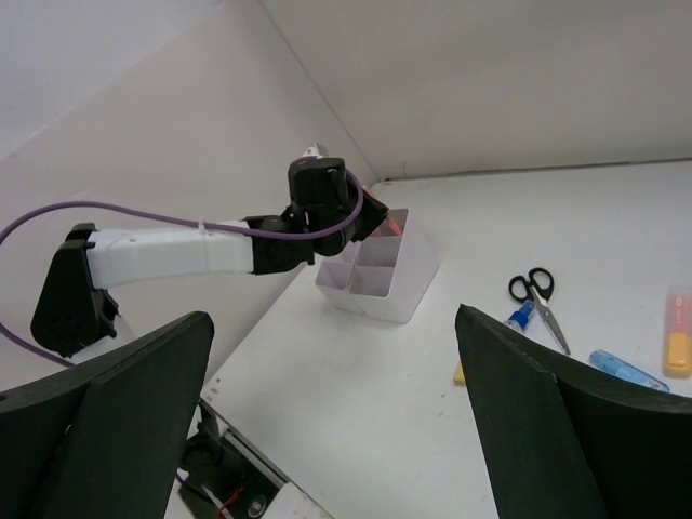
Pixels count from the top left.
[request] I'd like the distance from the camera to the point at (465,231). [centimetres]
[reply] 81.6 cm
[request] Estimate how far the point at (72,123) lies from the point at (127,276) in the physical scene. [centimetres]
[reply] 44.9 cm
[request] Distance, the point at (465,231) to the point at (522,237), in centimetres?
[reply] 11.9 cm
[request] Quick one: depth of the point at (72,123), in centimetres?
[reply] 75.4 cm
